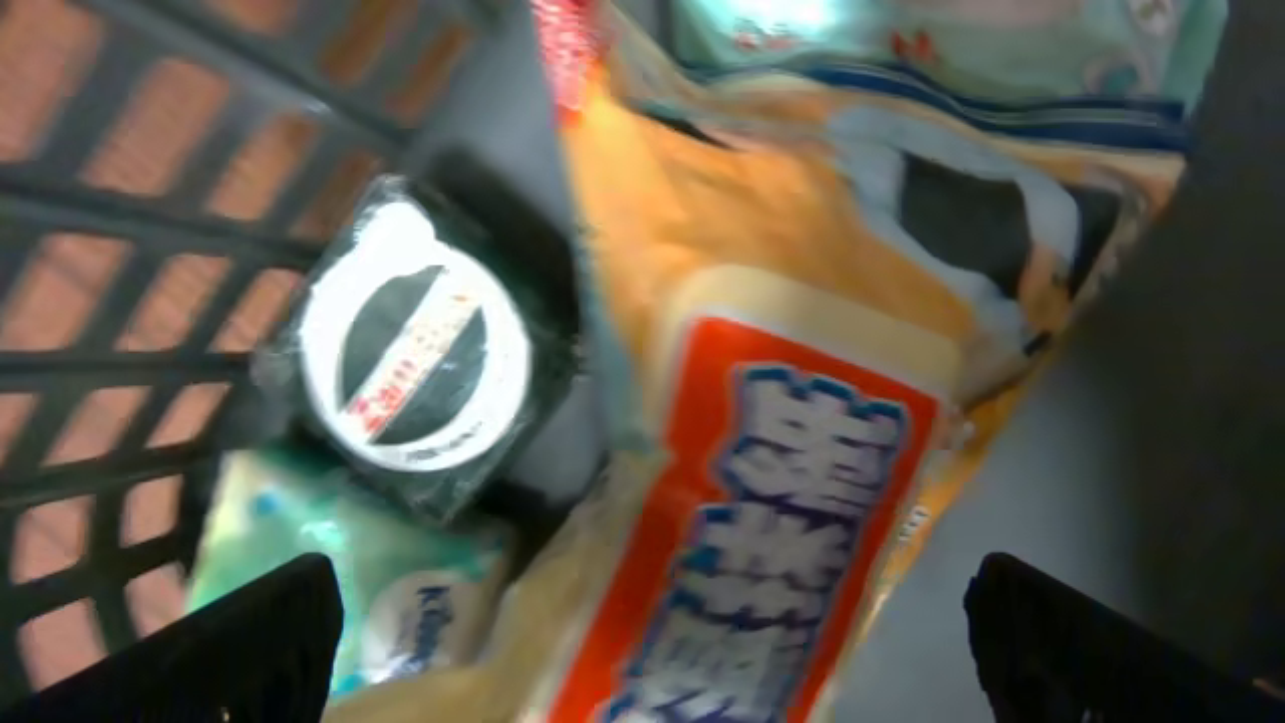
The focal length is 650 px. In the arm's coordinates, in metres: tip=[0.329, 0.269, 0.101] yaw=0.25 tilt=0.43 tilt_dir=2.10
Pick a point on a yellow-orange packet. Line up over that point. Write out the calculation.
Yellow-orange packet: at (804, 424)
Spot straight below the gripper: (639, 593)
Error right in the picture: about 0.021 m
Error up in the picture: about 0.027 m
Picture right, in the arm's axes = (cos(yaw), sin(yaw)) = (cos(0.25), sin(0.25)) = (0.969, 0.247)
Picture up, in the arm's axes = (-sin(yaw), cos(yaw)) = (-0.247, 0.969)
Move = error right * picture right + error up * picture up = 0.021 * (0.969, 0.247) + 0.027 * (-0.247, 0.969) = (0.014, 0.031) m
Target = tip + move = (0.329, 0.269) + (0.014, 0.031) = (0.343, 0.300) m
Length of the move = sqrt(0.014^2 + 0.031^2) = 0.034 m
Lined up before the move (within 0.02 m)? 0.034 >= 0.02, so no
